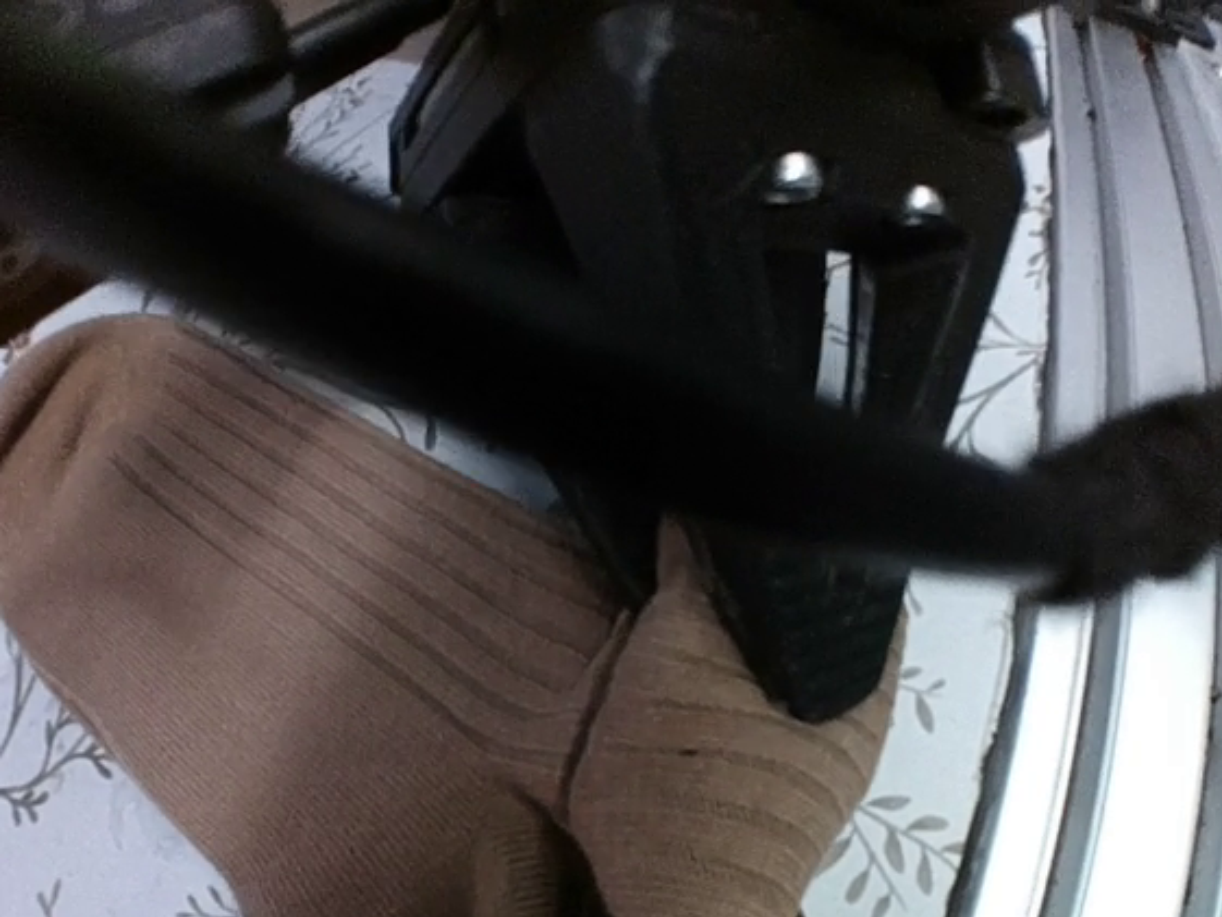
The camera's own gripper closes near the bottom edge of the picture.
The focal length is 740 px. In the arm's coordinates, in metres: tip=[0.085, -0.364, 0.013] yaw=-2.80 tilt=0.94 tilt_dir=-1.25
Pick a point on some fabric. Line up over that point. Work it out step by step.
Fabric: pixel (593, 817)
Going straight down, the gripper lands at: (692, 888)
Error right in the image ~ -0.012 m
Error up in the image ~ 0.008 m
Image right, in the arm's axes = (cos(yaw), sin(yaw)) = (cos(-2.80), sin(-2.80)) = (-0.942, -0.335)
Image up, in the arm's axes = (-sin(yaw), cos(yaw)) = (0.335, -0.942)
Move = error right * image right + error up * image up = -0.012 * (-0.942, -0.335) + 0.008 * (0.335, -0.942) = (0.014, -0.004) m
Target = tip + move = (0.085, -0.364) + (0.014, -0.004) = (0.099, -0.368) m
Distance to move = sqrt(0.014**2 + (-0.004)**2) = 0.015 m
Lined up to begin with (within 0.02 m)? 0.015 < 0.02, so yes
